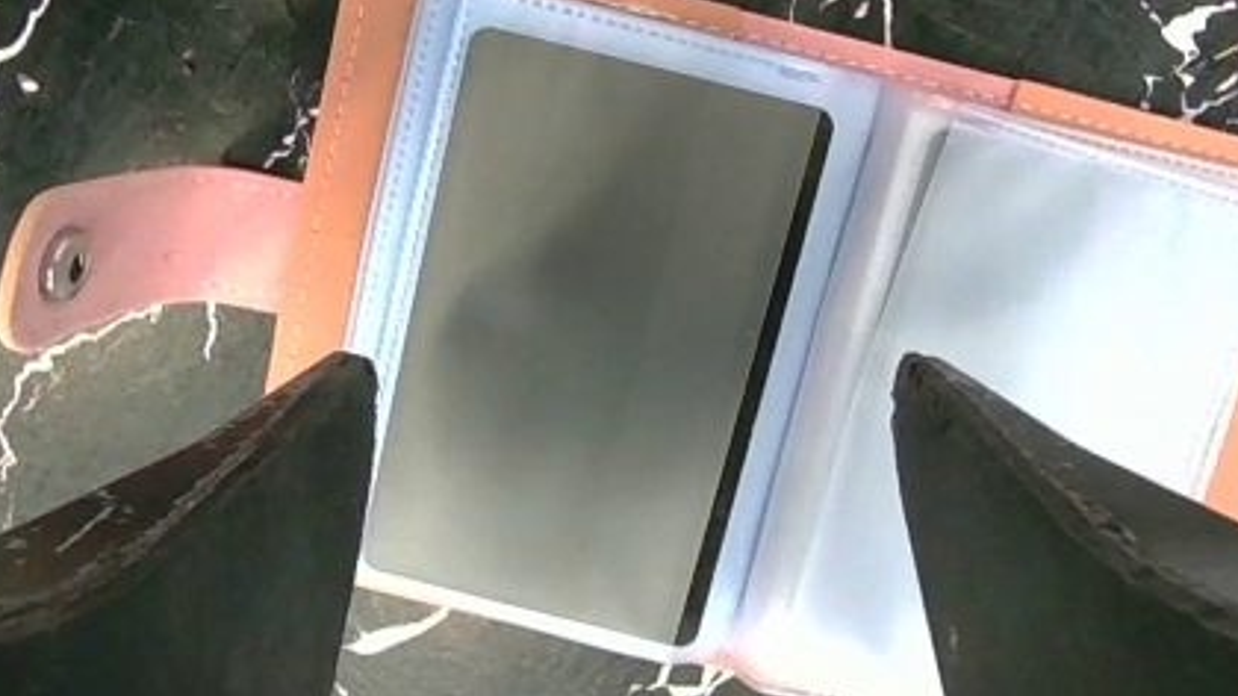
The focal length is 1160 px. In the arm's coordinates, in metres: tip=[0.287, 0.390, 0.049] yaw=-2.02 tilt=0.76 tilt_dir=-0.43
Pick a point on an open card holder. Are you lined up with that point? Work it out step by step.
Open card holder: at (1068, 305)
Where the gripper would land, going straight down: (642, 353)
Offset right in the picture ≈ 0.065 m
Offset up in the picture ≈ 0.007 m
Picture right, in the arm's axes = (cos(yaw), sin(yaw)) = (cos(-2.02), sin(-2.02)) = (-0.434, -0.901)
Picture up, in the arm's axes = (-sin(yaw), cos(yaw)) = (0.901, -0.434)
Move = offset right × picture right + offset up × picture up = 0.065 × (-0.434, -0.901) + 0.007 × (0.901, -0.434) = (-0.022, -0.062) m
Target = tip + move = (0.287, 0.390) + (-0.022, -0.062) = (0.265, 0.328) m
Distance to move = √((-0.022)² + (-0.062)²) = 0.066 m
Lined up (within 0.02 m)? 0.066 ≥ 0.02, so no
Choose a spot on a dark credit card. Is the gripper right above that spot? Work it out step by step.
Dark credit card: at (582, 305)
Where the gripper would land, going straight down: (642, 353)
Offset right in the picture ≈ -0.009 m
Offset up in the picture ≈ 0.008 m
Picture right, in the arm's axes = (cos(yaw), sin(yaw)) = (cos(-2.02), sin(-2.02)) = (-0.434, -0.901)
Picture up, in the arm's axes = (-sin(yaw), cos(yaw)) = (0.901, -0.434)
Move = offset right × picture right + offset up × picture up = -0.009 × (-0.434, -0.901) + 0.008 × (0.901, -0.434) = (0.011, 0.005) m
Target = tip + move = (0.287, 0.390) + (0.011, 0.005) = (0.298, 0.395) m
Distance to move = √(0.011² + 0.005²) = 0.012 m
Lined up (within 0.02 m)? 0.012 < 0.02, so yes
